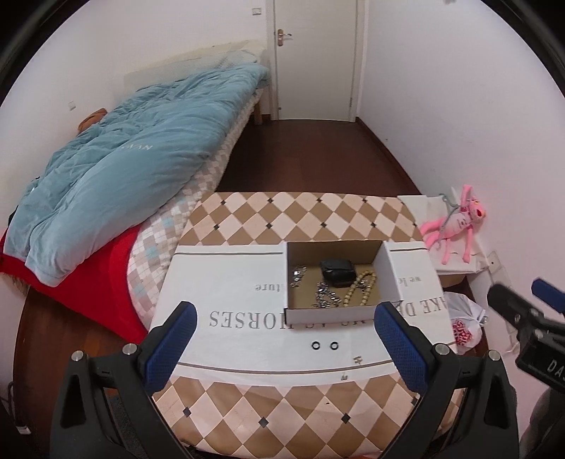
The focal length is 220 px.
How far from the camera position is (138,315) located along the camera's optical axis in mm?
374

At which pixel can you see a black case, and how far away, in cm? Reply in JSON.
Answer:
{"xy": [337, 271], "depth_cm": 34.4}

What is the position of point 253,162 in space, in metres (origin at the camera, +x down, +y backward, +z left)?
(-0.559, -1.491, 0.224)

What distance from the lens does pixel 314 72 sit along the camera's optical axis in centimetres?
167.3

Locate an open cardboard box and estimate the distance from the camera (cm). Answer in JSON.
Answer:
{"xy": [388, 279], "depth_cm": 32.8}

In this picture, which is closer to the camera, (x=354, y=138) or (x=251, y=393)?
(x=251, y=393)

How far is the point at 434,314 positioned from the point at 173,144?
712 millimetres

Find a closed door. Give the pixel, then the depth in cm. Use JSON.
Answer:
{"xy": [314, 60], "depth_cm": 156.6}

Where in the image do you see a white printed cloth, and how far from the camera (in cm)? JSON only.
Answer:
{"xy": [226, 286], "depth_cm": 38.1}

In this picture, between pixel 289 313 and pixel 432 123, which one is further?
pixel 432 123

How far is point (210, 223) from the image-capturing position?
19.07 inches

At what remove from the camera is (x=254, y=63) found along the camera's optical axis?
1.402 meters

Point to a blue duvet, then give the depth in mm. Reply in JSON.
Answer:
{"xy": [134, 166], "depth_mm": 391}

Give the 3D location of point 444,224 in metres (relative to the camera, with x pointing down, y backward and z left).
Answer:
(-0.065, -0.744, -0.688)

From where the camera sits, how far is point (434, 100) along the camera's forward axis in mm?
796

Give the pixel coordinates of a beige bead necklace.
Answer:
(358, 290)

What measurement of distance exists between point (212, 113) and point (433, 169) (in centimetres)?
115.0

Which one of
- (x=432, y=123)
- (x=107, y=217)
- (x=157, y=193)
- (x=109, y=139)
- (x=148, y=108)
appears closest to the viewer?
(x=107, y=217)

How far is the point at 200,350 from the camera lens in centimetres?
30.2

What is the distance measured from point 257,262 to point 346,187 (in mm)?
1051

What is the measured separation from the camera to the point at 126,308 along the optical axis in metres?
0.365

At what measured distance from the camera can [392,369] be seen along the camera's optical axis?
0.891ft

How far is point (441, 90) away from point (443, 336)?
1.178 metres
